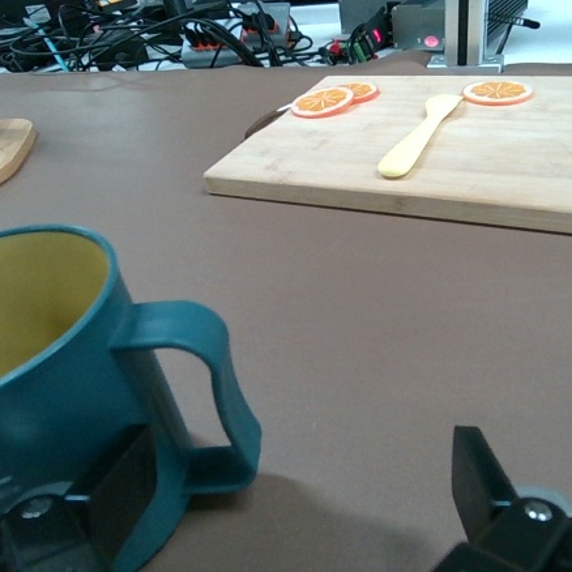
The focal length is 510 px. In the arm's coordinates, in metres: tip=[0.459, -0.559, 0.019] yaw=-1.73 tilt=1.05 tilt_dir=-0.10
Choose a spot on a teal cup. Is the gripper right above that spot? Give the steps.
Teal cup: at (37, 366)
Going straight down, the gripper lands at: (316, 501)
Error right in the picture: about -0.049 m
Error up in the picture: about -0.019 m, after correcting for the viewing angle (in raw pixels, the point is above the landing spot)
Picture right, in the arm's axes = (cos(yaw), sin(yaw)) = (cos(-1.73), sin(-1.73)) = (-0.159, -0.987)
Picture up, in the arm's axes = (-sin(yaw), cos(yaw)) = (0.987, -0.159)
Move = error right * picture right + error up * picture up = -0.049 * (-0.159, -0.987) + (-0.019) * (0.987, -0.159) = (-0.011, 0.051) m
New position = tip + move = (0.459, -0.559) + (-0.011, 0.051) = (0.448, -0.508) m
Distance to move = sqrt((-0.011)^2 + 0.051^2) = 0.052 m
Lined up (within 0.02 m)? 0.052 >= 0.02, so no
